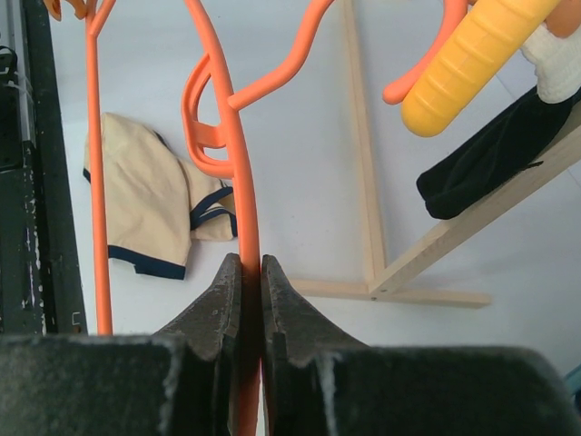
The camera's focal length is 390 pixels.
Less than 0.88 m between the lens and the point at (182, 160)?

yep

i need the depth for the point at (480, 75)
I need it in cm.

10.9 cm

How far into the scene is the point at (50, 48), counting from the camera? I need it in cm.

55.9 cm

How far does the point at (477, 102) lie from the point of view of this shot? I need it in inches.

26.1 in

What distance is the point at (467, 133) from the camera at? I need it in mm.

623 mm

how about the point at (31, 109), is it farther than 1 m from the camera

nope

